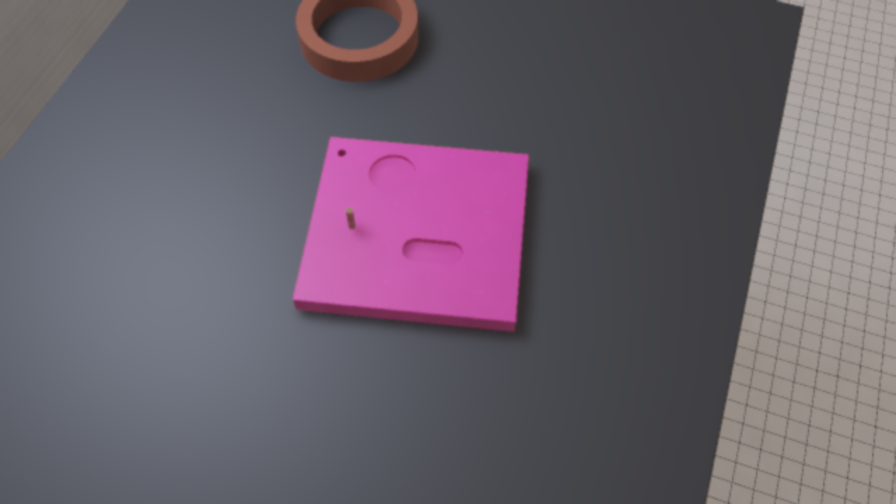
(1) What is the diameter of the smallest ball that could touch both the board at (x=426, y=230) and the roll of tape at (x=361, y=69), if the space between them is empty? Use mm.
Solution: 71
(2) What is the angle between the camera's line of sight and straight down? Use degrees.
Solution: 31
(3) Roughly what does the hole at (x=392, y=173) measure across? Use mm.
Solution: 36
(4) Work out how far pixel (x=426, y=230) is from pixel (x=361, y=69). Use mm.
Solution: 165
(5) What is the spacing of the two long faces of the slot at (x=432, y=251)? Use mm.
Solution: 19
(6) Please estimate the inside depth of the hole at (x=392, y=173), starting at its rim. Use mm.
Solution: 4
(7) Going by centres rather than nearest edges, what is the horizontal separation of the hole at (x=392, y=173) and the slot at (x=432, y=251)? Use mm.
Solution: 75
